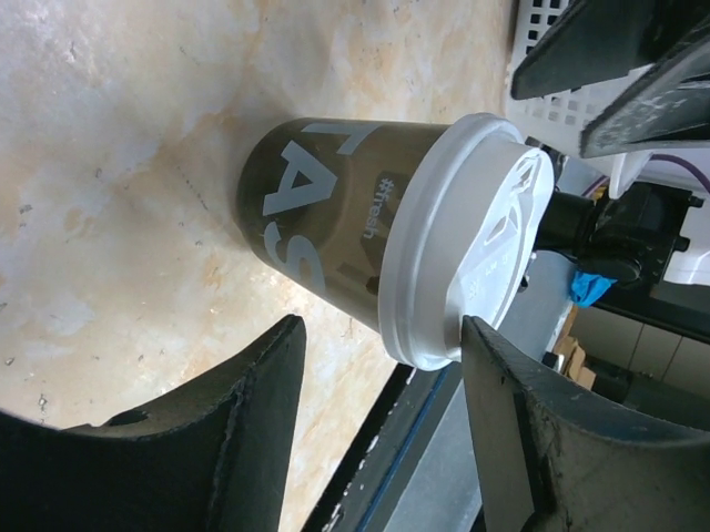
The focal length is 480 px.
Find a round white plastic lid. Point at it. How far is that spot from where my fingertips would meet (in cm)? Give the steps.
Where the fingertips would meet: at (381, 328), depth: about 14.9 cm
Round white plastic lid: at (469, 213), depth: about 13.4 cm
Ahead = object depth - fingertip depth = 13.4 - 14.9 = -1.5 cm
Right of the fingertips: about 2.5 cm
Down from the fingertips: about -3.4 cm
Distance = sqrt(ahead^2 + right^2 + down^2) = sqrt((-1.5)^2 + 2.5^2 + (-3.4)^2) = 4.5 cm
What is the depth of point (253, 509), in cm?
9.0
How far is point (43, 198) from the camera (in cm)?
13.6
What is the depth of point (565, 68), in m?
0.199
